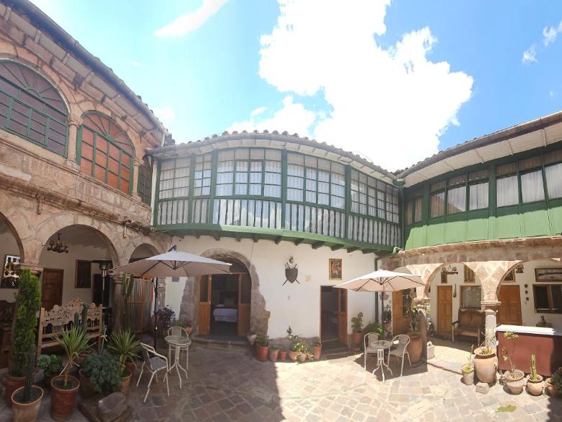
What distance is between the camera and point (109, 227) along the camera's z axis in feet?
26.1

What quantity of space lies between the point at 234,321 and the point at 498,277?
8040 mm

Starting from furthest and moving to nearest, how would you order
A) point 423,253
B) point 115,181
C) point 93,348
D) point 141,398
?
point 423,253, point 115,181, point 93,348, point 141,398

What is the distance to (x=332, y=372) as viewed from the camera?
830 cm

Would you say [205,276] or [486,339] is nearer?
[486,339]

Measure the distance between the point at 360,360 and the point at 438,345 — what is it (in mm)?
3650

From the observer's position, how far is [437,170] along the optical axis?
10190 millimetres

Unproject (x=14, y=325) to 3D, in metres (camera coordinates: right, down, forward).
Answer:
(-4.49, 1.93, 5.51)

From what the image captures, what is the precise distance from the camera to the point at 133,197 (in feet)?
30.2

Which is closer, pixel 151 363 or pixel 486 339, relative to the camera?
pixel 151 363

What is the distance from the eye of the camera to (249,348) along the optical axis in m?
9.44

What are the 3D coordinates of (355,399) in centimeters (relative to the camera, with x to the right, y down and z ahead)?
(156, 394, 670)

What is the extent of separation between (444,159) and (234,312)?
8.27 m

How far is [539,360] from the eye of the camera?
707cm

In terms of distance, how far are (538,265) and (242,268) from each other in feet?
33.2

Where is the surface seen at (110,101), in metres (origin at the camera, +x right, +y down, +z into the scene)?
(-4.37, -2.79, 8.31)

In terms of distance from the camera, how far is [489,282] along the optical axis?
848cm

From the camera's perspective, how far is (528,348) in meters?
7.23

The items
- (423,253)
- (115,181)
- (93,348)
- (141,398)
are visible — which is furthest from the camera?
(423,253)

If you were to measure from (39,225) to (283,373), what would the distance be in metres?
6.31

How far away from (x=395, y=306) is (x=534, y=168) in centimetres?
607

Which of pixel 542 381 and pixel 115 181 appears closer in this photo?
pixel 542 381

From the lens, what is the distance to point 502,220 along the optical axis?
28.5 feet
